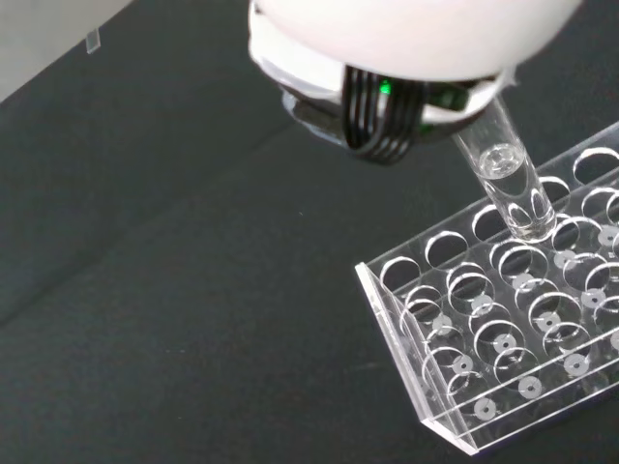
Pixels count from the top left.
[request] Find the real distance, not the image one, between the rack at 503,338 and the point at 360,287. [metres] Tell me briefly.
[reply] Going straight from the rack at 503,338 to the point at 360,287 covers 0.094 metres.
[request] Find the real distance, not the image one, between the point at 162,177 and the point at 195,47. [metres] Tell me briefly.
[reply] Going straight from the point at 162,177 to the point at 195,47 covers 0.147 metres.
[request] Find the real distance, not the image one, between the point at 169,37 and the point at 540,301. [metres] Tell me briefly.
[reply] Going straight from the point at 169,37 to the point at 540,301 covers 0.461 metres.
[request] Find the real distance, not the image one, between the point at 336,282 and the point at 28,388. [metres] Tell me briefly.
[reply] Going straight from the point at 336,282 to the point at 28,388 covers 0.264 metres.
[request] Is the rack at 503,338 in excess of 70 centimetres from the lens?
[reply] No
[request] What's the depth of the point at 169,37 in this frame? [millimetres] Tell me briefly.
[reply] From the viewpoint of this photo, the point at 169,37 is 600 millimetres away.
